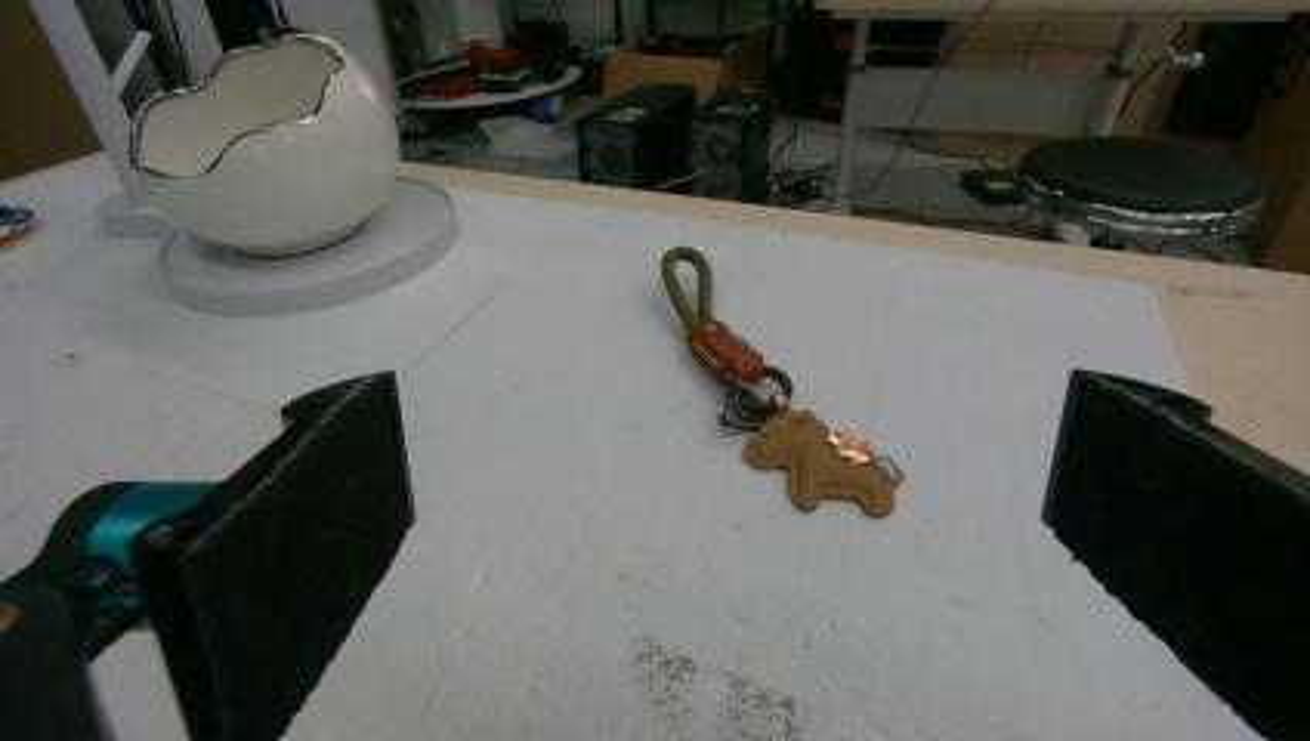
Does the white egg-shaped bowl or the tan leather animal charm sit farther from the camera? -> the white egg-shaped bowl
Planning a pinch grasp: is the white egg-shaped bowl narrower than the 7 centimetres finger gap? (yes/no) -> no
